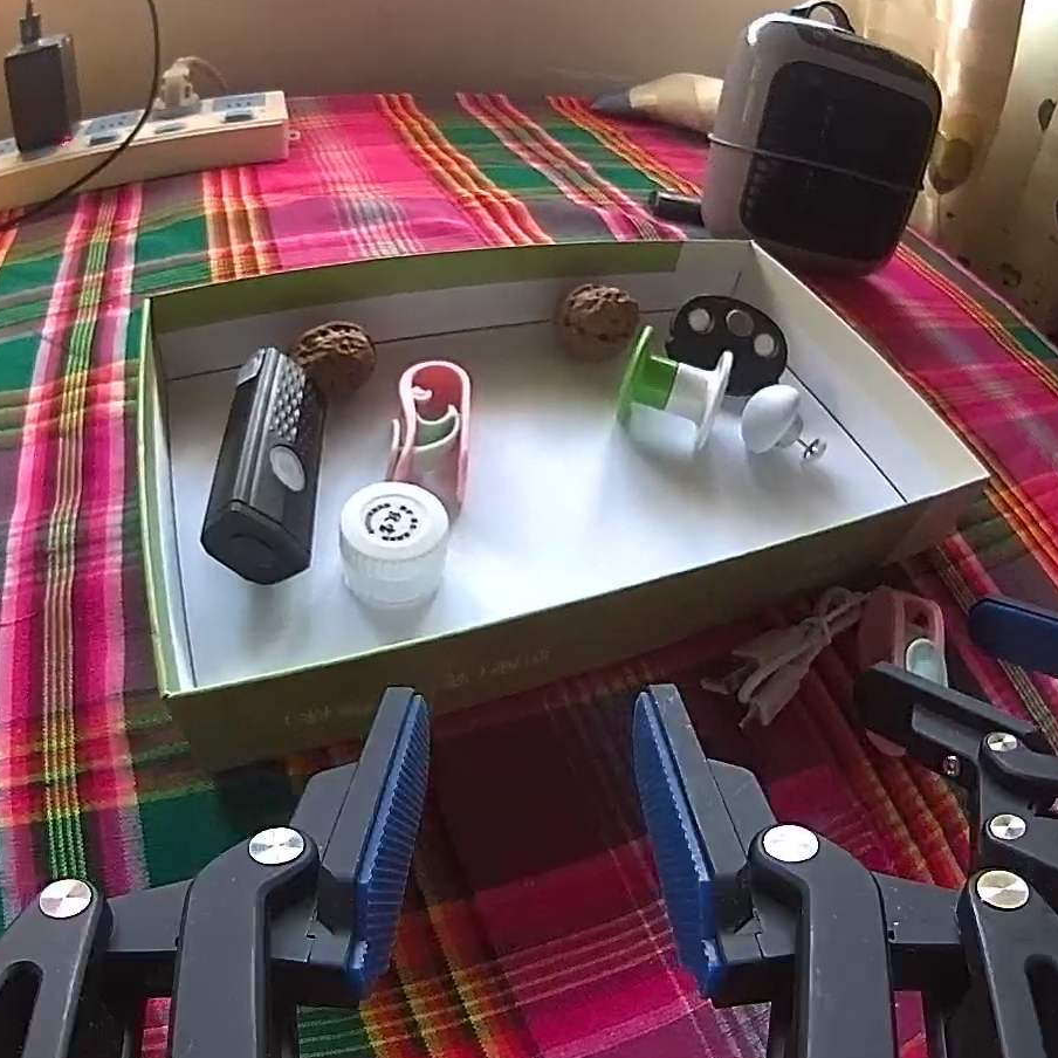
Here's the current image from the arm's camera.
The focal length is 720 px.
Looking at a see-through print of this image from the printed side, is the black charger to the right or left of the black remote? left
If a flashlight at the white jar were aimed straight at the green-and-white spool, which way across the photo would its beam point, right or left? right
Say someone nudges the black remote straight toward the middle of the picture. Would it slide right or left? right
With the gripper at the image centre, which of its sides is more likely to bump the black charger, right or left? left
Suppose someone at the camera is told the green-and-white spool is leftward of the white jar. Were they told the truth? no
